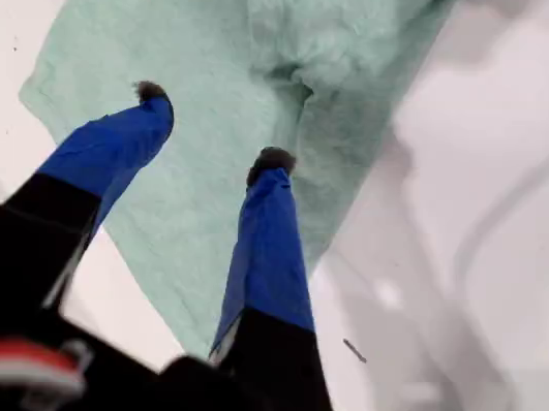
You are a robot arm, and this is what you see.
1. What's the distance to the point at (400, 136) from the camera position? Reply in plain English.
The point at (400, 136) has a depth from the camera of 9.8 inches.
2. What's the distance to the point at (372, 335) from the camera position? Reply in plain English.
The point at (372, 335) has a depth from the camera of 11.0 inches.
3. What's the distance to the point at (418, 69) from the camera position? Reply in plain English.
The point at (418, 69) has a depth from the camera of 9.4 inches.
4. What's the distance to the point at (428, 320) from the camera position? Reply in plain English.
The point at (428, 320) has a depth from the camera of 10.4 inches.
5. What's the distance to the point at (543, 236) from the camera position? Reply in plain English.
The point at (543, 236) has a depth from the camera of 9.2 inches.
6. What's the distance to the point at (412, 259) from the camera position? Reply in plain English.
The point at (412, 259) has a depth from the camera of 10.3 inches.
